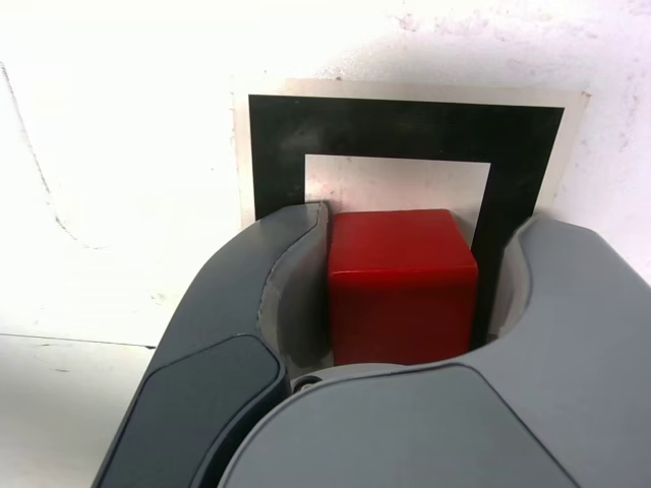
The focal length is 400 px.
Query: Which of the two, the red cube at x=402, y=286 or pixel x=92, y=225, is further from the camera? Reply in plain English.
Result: Ranking the red cube at x=402, y=286 and pixel x=92, y=225 by depth, the farther comes out as pixel x=92, y=225.
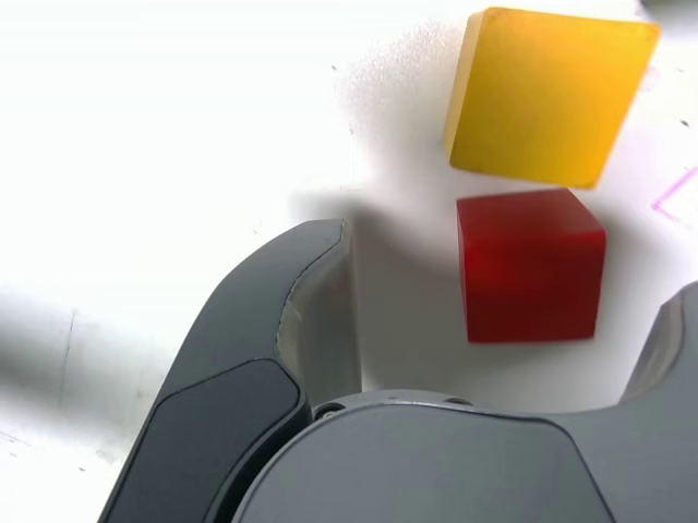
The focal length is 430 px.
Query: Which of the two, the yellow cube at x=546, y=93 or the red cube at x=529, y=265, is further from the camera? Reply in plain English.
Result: Ranking the yellow cube at x=546, y=93 and the red cube at x=529, y=265 by depth, the farther comes out as the red cube.
